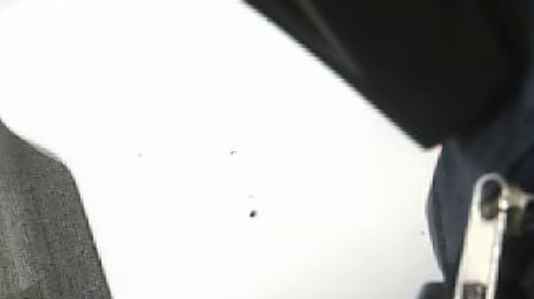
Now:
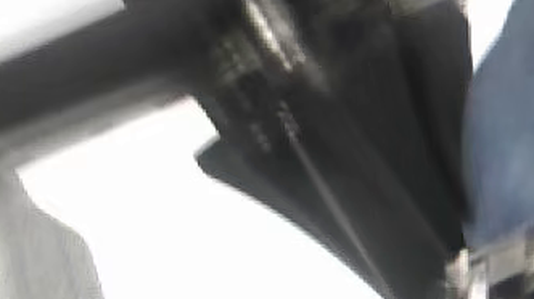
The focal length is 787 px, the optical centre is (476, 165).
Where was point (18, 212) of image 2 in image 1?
[31, 158]
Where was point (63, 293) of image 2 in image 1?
[80, 237]
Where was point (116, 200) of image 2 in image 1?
[98, 130]
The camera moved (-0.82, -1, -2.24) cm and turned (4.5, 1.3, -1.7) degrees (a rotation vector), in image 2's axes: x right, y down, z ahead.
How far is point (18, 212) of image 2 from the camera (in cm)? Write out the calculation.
Same point in image 1: (31, 158)
Lens distortion: small
With the camera's turn undone = (31, 158) rotated by (-4.5, -1.3, 1.7) degrees = (6, 207)
Disparity in x = 6 − 18 = -12 px
Pixels from centre = 6 − 476 = -470 px
Depth = (focal length × move right − pixels from centre × move ahead) ÷ disparity = (787 × (-0.82) − (-470) × (-2.24)) ÷ (-12) = (-645.34 − 1052.8) ÷ (-12) = -1698.14 ÷ (-12) = 141.5 cm
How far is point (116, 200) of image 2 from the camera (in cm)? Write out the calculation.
Same point in image 1: (98, 130)
Lens distortion: small
With the camera's turn undone = (98, 130) rotated by (-4.5, -1.3, 1.7) degrees = (76, 180)
Disparity in x = 76 − 116 = -40 px
Pixels from centre = 76 − 476 = -400 px
Depth = (focal length × move right − pixels from centre × move ahead) ÷ disparity = (787 × (-0.82) − (-400) × (-2.24)) ÷ (-40) = (-645.34 − 896) ÷ (-40) = -1541.34 ÷ (-40) = 38.5 cm
